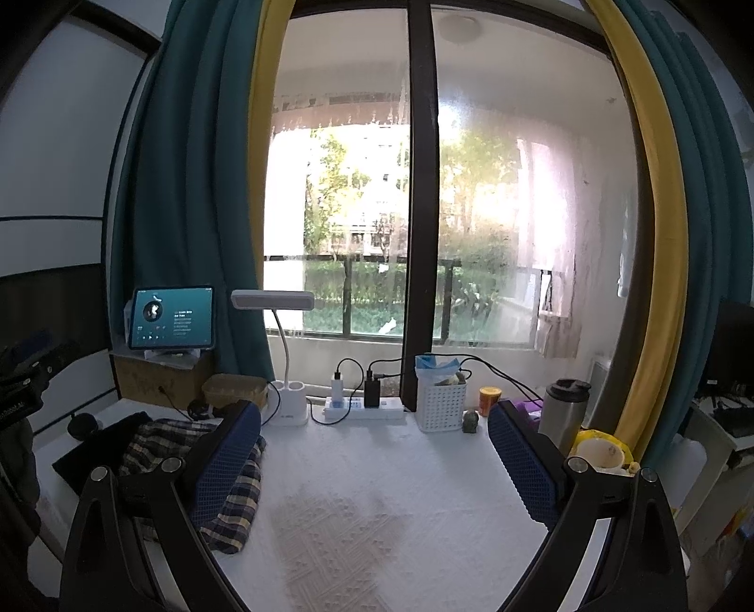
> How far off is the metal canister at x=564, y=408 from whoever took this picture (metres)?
~0.406 m
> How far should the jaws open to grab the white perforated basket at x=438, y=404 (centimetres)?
~10.5 cm
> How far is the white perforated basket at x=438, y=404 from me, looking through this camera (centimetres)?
~59.6 cm
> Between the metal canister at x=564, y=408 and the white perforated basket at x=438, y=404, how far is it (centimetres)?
~27.0 cm
